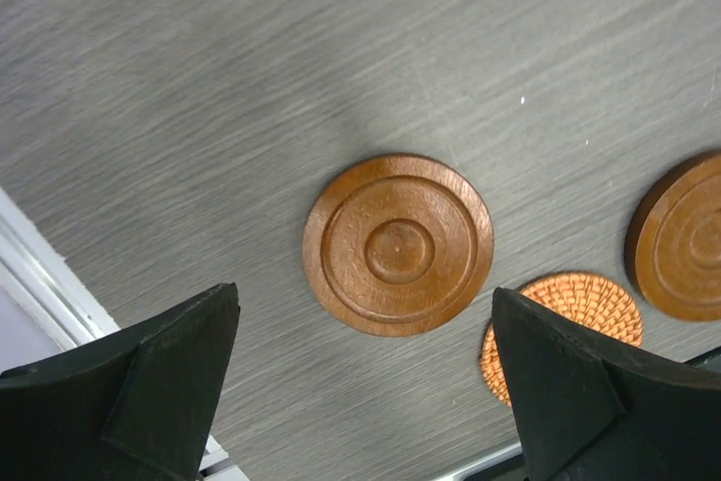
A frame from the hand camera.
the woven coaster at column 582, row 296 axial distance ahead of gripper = 65 millimeters
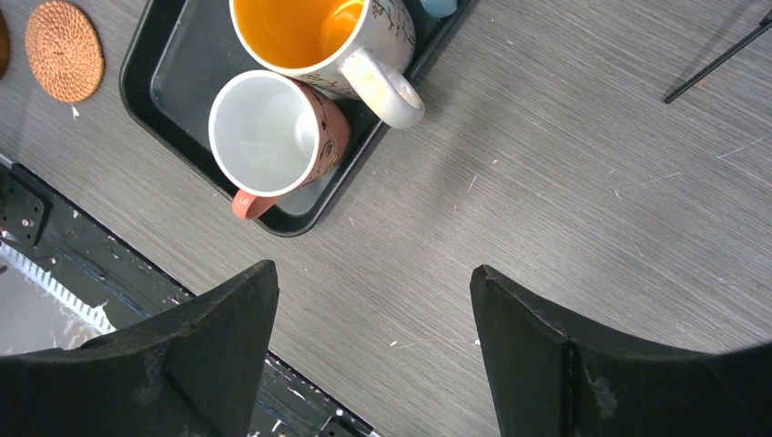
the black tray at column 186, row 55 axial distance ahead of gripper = 284 millimeters
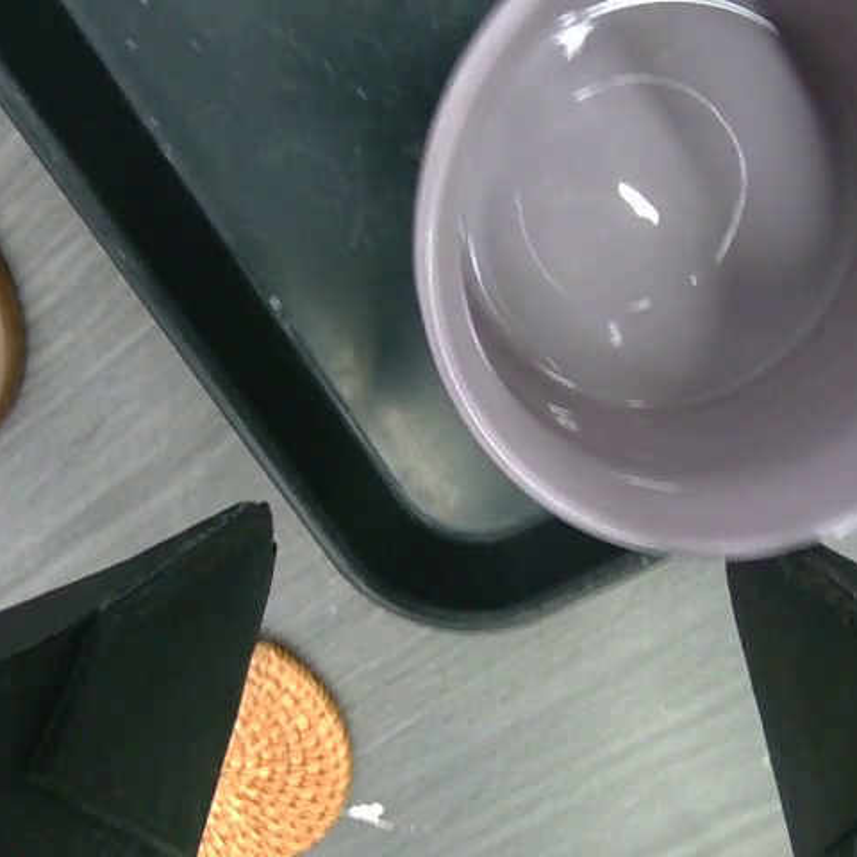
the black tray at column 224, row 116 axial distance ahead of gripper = 89 millimeters
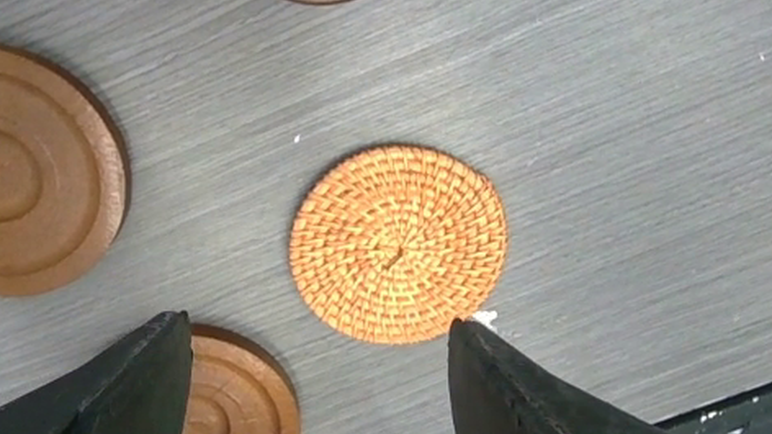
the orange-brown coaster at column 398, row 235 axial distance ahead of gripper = 126 millimeters
